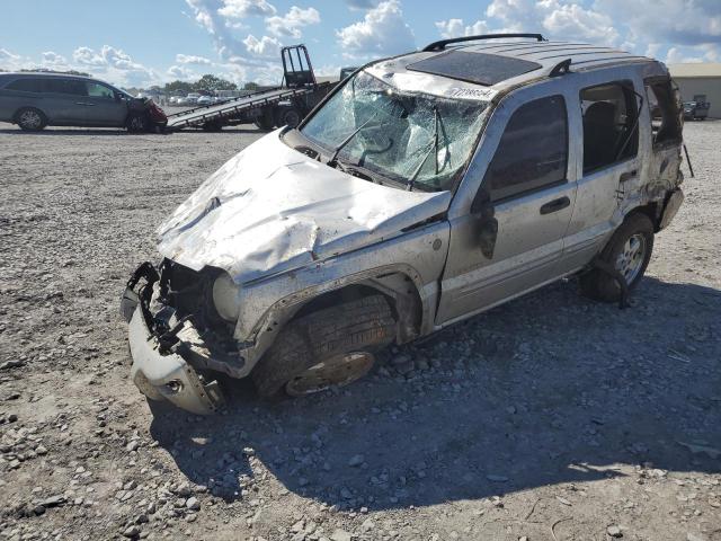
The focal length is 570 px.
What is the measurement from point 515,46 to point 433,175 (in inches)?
70.1

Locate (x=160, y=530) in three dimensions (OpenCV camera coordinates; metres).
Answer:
(-0.87, 1.13, 2.48)

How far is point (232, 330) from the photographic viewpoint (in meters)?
3.08

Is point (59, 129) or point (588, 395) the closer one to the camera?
point (588, 395)

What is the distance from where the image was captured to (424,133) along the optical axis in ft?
12.0

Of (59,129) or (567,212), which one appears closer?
(567,212)

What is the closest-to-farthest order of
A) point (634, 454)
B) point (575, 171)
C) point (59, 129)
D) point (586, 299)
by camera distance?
point (634, 454) < point (575, 171) < point (586, 299) < point (59, 129)

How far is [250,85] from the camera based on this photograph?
235 ft

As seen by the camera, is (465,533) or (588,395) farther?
(588,395)

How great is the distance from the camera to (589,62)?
13.7 feet

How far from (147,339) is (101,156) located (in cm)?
1019

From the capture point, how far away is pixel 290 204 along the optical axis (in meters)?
3.24

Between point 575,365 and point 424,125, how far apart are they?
1.92 metres

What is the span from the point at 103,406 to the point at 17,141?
509 inches

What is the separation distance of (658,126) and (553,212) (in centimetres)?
178

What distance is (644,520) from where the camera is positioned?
260cm

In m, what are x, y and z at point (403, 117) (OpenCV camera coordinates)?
(0.29, -1.03, 3.84)

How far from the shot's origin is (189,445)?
301 centimetres

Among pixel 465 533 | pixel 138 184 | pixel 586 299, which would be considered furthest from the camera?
pixel 138 184

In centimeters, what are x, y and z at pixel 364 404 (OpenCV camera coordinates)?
(2, 80, 340)

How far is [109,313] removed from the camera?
4.43 metres

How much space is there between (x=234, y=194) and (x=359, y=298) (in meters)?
1.04

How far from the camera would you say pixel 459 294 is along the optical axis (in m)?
3.59
